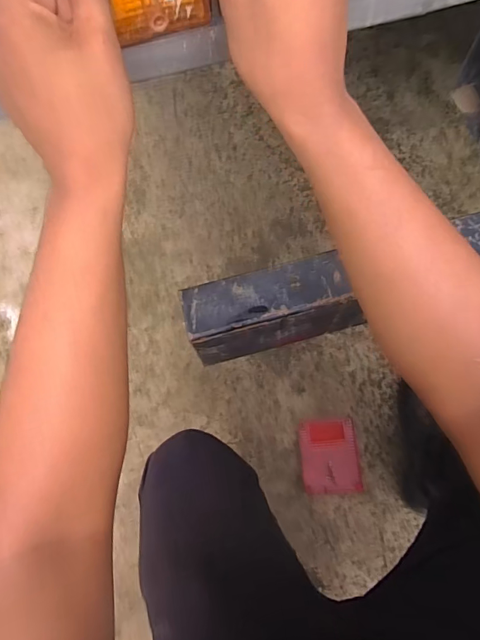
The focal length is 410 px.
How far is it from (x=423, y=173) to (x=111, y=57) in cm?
100.1

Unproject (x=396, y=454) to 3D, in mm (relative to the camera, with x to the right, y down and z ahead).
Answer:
(323, 278, 849)

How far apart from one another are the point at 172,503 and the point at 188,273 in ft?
1.875

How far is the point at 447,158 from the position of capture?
1.063 metres

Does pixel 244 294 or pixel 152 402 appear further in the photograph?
pixel 152 402

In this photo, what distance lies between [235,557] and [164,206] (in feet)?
2.708

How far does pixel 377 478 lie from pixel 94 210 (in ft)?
2.570

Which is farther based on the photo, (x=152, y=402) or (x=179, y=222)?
(x=179, y=222)

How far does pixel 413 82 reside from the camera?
1134 millimetres

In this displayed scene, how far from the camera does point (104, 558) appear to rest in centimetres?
28.0

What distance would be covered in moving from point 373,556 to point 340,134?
80.6cm

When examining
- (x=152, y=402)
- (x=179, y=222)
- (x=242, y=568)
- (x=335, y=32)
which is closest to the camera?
(x=335, y=32)

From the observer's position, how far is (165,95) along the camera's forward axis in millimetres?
1178

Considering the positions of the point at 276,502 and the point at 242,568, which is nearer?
the point at 242,568

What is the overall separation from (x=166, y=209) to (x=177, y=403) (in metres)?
0.492

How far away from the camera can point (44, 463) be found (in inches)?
10.14

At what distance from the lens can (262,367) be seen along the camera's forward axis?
919mm

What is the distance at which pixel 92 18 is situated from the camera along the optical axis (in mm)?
233

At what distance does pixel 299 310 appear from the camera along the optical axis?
42.4 cm

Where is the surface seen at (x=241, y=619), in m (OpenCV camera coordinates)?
(0.002, 0.324, 0.446)

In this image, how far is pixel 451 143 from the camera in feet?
3.549

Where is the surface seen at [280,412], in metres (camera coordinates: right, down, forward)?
(0.087, 0.201, 0.888)

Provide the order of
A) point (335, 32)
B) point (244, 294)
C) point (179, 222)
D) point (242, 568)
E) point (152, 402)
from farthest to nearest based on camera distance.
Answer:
point (179, 222) → point (152, 402) → point (242, 568) → point (244, 294) → point (335, 32)
